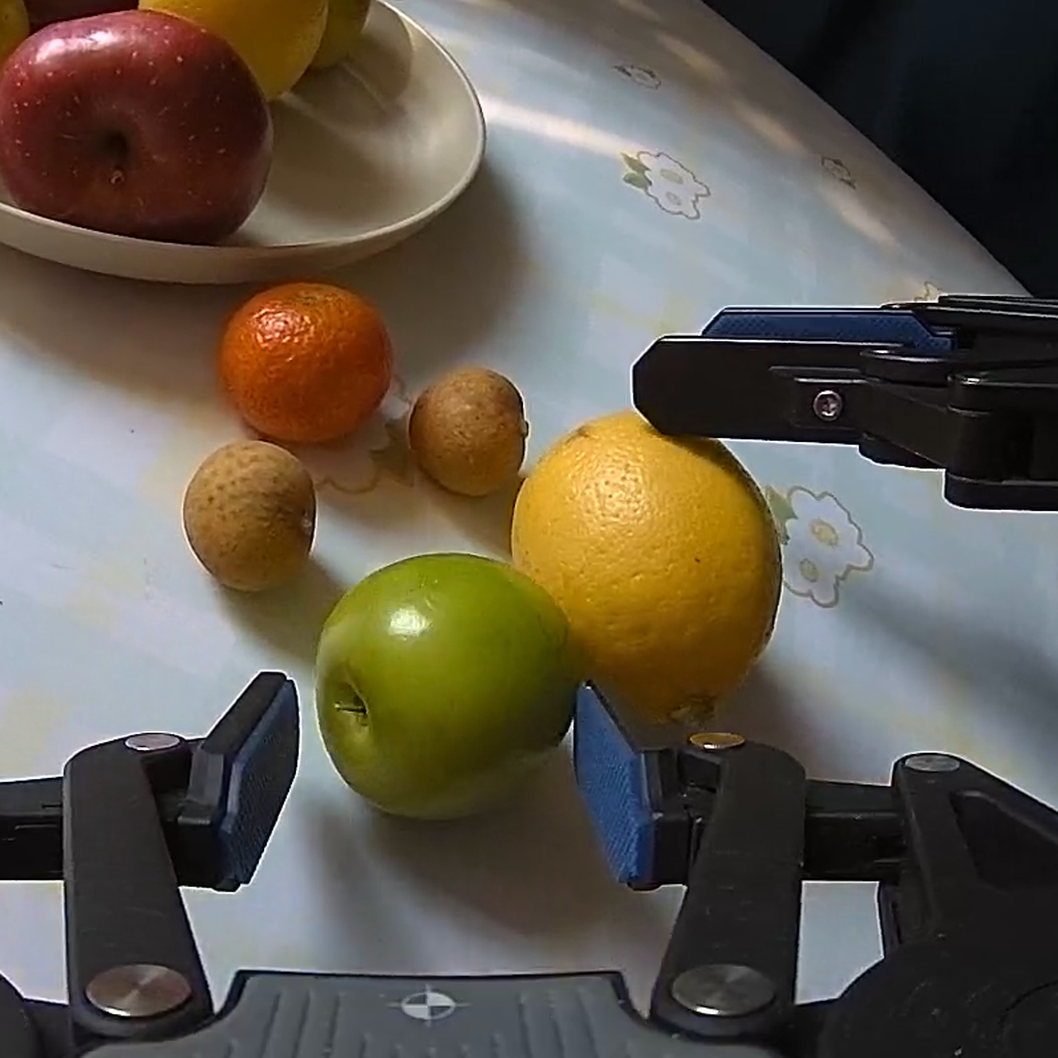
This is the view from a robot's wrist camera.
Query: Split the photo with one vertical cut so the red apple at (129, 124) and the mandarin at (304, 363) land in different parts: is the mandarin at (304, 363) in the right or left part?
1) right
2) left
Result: 1) right
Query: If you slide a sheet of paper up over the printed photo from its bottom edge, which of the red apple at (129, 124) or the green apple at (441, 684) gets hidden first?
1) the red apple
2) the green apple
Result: 2) the green apple
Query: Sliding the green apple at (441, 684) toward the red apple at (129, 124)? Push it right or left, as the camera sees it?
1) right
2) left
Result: 2) left
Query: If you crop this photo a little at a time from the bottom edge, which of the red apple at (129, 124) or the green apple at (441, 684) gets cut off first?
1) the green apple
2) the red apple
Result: 1) the green apple
